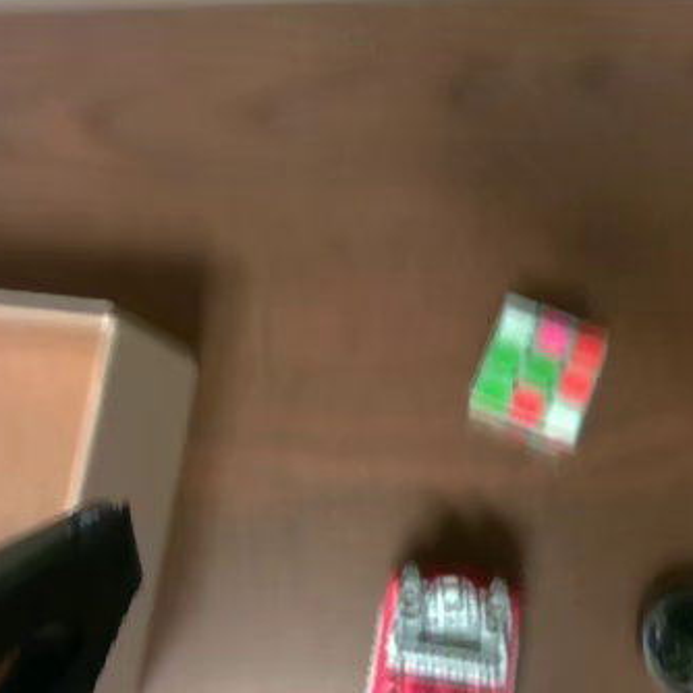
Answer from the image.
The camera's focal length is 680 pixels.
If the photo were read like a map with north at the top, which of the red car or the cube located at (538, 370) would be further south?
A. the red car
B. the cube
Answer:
A. the red car
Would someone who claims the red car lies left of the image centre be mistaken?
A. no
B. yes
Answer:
B. yes
